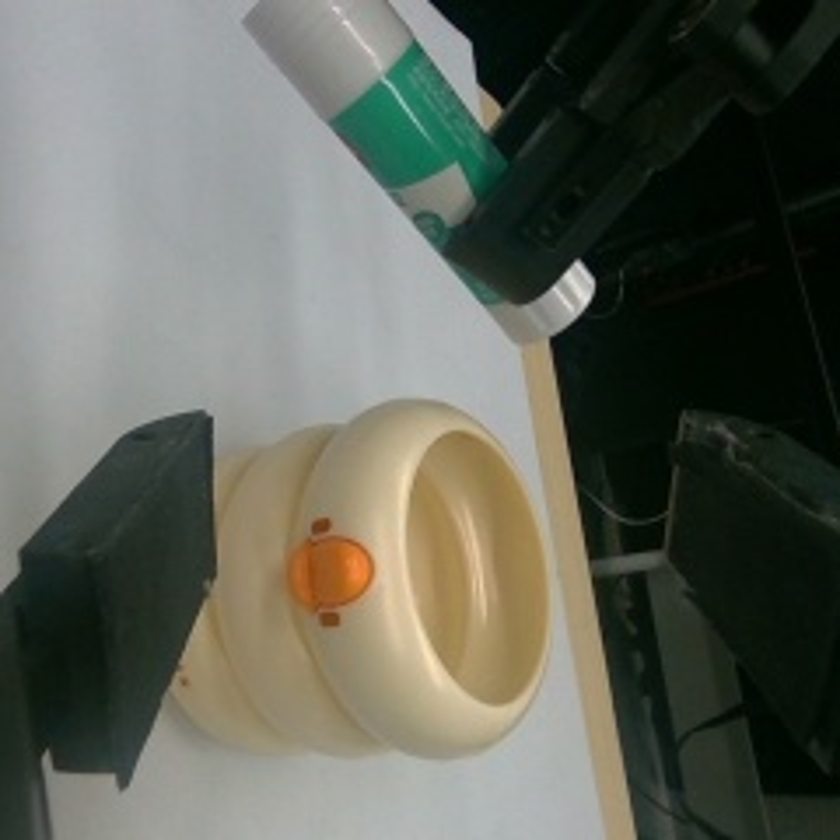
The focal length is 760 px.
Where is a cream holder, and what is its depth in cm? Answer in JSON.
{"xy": [365, 652], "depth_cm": 18.1}
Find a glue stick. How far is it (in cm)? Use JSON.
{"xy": [341, 43], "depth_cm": 14.5}
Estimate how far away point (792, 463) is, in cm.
8.0
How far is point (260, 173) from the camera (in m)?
0.337
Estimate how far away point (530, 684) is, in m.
0.219
